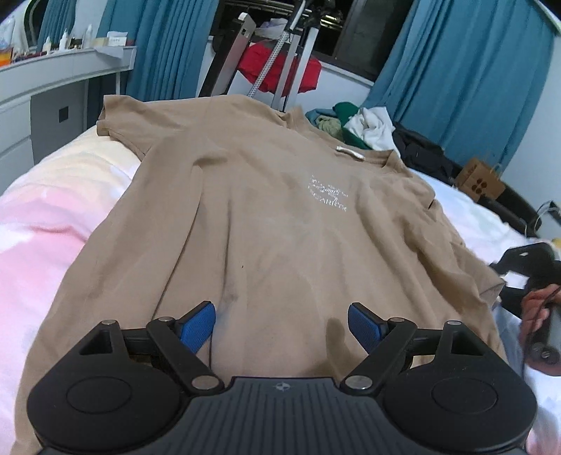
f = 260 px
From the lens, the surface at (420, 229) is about 31.3cm away.
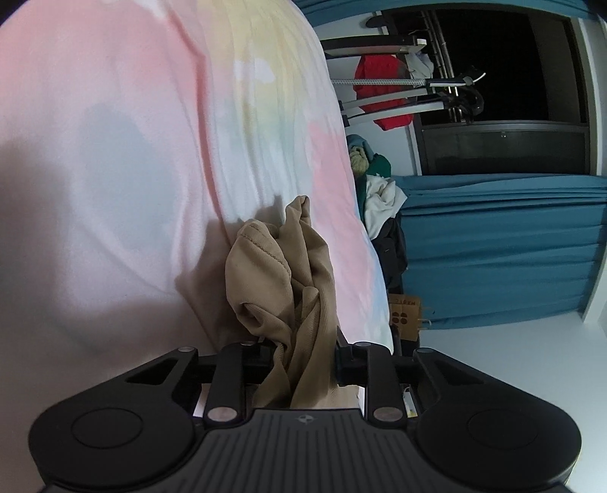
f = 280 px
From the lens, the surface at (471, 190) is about 148.9cm away.
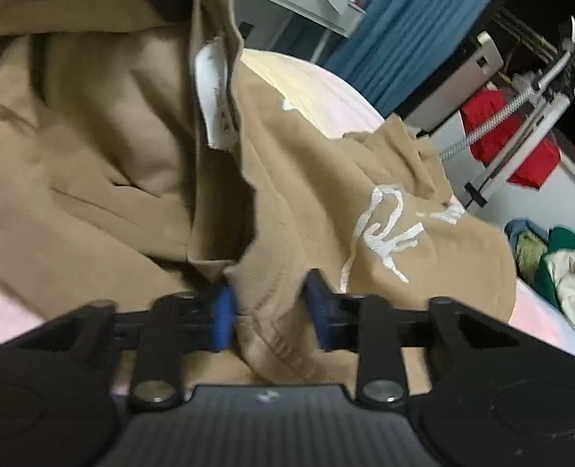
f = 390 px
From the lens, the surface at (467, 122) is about 124.5cm away.
